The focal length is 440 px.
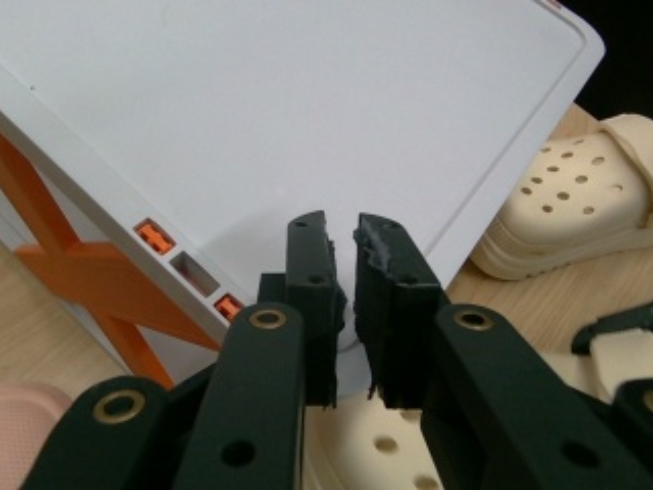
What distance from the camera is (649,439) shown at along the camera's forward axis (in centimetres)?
5.4

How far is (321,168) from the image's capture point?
0.435 ft

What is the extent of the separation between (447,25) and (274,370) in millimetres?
185

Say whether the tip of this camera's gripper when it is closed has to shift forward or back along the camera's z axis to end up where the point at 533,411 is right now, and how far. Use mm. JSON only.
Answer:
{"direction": "back", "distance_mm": 57}

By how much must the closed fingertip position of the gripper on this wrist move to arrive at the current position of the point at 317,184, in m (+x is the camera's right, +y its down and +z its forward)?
(-0.005, -0.019, 0.017)

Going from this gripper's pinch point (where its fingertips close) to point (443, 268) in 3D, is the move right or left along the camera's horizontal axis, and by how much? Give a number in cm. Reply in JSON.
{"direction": "right", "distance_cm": 3.0}

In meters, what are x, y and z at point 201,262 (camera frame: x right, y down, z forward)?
(-0.030, 0.004, 0.102)

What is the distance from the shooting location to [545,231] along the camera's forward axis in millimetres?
321

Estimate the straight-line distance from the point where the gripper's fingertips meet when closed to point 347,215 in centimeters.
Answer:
1.8

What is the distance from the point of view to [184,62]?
0.445 feet

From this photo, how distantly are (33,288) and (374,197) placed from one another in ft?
0.720

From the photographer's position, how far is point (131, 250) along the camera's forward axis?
104 mm

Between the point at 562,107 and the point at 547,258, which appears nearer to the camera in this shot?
the point at 562,107

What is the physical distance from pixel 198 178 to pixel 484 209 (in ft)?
0.288

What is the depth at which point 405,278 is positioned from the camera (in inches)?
3.16

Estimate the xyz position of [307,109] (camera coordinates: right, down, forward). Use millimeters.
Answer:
(-6, -44, 143)

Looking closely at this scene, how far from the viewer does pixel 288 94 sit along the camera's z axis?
0.143 m

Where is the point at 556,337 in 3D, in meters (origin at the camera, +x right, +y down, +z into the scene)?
(0.176, 0.072, 0.352)

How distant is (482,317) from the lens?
0.075 metres

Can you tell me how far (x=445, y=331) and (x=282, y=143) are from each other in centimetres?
8.2

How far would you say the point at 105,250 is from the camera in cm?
13.3

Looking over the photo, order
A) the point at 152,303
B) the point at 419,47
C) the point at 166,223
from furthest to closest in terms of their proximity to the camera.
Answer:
the point at 419,47, the point at 152,303, the point at 166,223

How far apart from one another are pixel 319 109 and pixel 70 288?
0.454 feet

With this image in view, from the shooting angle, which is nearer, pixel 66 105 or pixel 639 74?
pixel 66 105

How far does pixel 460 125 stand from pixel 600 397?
0.415 ft

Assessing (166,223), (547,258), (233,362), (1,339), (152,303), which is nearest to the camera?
(233,362)

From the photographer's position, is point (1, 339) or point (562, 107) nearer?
point (562, 107)
